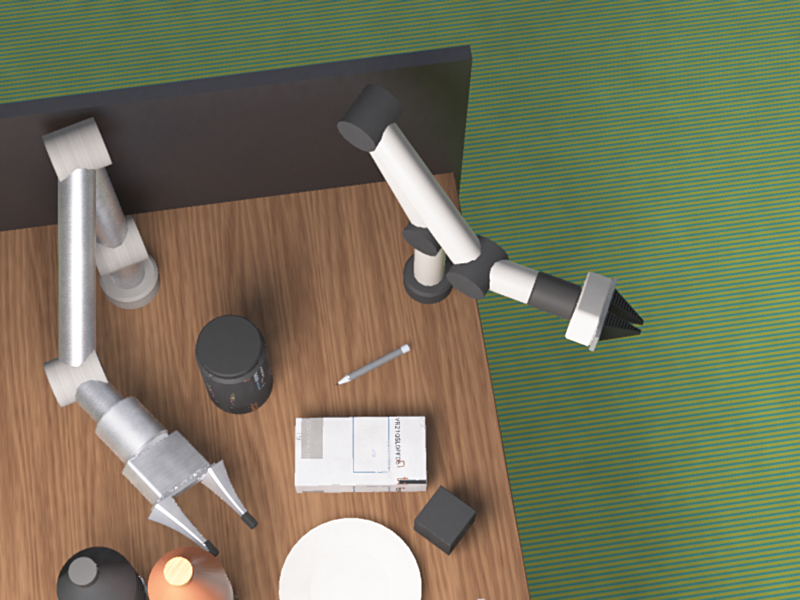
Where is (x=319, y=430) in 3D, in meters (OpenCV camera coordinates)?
(-0.104, 0.169, 1.970)

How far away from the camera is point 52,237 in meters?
2.111

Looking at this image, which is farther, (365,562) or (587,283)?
(365,562)

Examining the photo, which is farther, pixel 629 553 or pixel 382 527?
pixel 629 553

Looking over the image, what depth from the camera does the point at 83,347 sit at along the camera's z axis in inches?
73.97

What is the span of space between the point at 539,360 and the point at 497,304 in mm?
129

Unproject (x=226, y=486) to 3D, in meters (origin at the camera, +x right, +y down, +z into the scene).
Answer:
(-0.215, 0.231, 1.883)

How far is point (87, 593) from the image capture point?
1.650 meters

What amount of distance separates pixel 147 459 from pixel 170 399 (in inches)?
7.23

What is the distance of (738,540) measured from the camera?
2588 millimetres

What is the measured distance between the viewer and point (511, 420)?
2.664 m

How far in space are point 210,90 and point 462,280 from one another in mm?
384

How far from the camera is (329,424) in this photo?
6.475 ft

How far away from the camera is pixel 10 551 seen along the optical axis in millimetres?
1949

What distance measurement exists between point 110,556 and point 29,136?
0.540 meters

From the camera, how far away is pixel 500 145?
2.863m
